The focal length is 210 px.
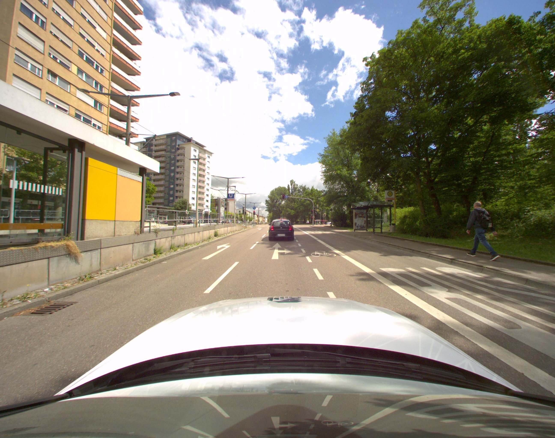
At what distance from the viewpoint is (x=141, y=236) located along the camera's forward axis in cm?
715

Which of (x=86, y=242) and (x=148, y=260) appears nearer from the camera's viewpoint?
(x=86, y=242)

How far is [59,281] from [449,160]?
788 inches

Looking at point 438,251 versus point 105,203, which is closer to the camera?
point 105,203

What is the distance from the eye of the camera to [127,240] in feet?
21.4

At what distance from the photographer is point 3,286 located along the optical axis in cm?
365

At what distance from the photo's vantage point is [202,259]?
7.72 meters

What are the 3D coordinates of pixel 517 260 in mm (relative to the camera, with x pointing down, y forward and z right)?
(1282, 6317, 7176)

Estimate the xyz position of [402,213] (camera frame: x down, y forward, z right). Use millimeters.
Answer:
(-539, 25160, 14644)

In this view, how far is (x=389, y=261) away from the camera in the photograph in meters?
7.03

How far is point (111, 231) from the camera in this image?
5.96 m

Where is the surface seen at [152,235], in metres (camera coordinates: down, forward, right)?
(0.67, 7.79, -4.85)

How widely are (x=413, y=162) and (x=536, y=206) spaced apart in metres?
7.59

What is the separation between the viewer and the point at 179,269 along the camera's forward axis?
617cm

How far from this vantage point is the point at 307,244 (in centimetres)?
1167

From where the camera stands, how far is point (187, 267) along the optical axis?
21.3 feet

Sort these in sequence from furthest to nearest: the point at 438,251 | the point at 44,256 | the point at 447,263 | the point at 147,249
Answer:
the point at 438,251
the point at 147,249
the point at 447,263
the point at 44,256

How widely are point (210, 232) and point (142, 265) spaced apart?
780 cm

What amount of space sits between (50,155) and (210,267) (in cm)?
575

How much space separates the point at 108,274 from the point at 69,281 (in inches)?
27.0

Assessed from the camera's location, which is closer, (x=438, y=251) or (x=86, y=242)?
(x=86, y=242)

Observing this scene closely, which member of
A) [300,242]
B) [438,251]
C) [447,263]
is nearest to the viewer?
[447,263]

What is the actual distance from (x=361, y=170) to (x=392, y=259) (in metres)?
10.1
